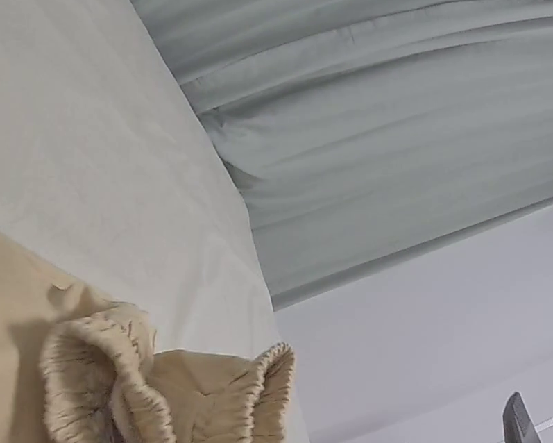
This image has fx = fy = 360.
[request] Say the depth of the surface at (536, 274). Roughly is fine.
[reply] 1.8 meters
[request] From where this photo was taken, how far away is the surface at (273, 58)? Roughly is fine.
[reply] 1.1 meters
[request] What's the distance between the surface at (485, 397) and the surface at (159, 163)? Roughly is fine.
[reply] 2.6 meters
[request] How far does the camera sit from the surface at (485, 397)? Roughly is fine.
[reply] 2.1 meters
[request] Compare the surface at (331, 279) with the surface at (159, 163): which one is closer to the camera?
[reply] the surface at (159, 163)
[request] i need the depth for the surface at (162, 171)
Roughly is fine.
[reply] 0.5 meters
